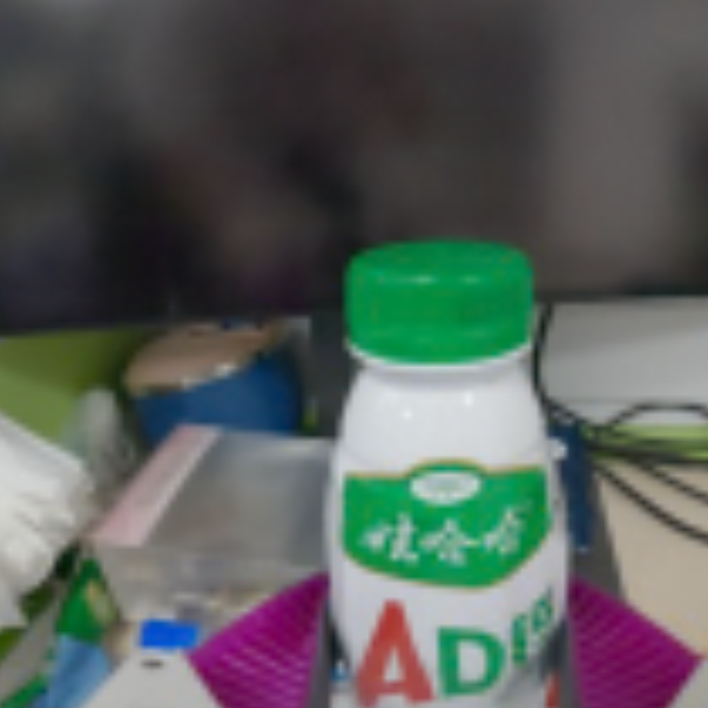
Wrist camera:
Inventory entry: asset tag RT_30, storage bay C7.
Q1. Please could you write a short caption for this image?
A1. A gripper holds a drink bottle above a messy desk.

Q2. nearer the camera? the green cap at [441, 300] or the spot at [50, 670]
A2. the green cap at [441, 300]

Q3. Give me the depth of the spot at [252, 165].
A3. 29.1 cm

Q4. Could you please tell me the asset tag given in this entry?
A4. RT_30

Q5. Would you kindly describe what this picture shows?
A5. A white plastic bottle with a green lid and Chinese lettering is held between magenta ribbed gripper fingers, with a messy desk and a dark screen behind it.

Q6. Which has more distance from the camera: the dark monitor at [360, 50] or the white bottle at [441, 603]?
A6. the dark monitor

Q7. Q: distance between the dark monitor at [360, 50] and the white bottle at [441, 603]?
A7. 26.5 cm

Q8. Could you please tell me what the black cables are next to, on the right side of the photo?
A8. The black cables are to the right of the white bottle.

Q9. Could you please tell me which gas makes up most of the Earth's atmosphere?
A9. Nitrogen

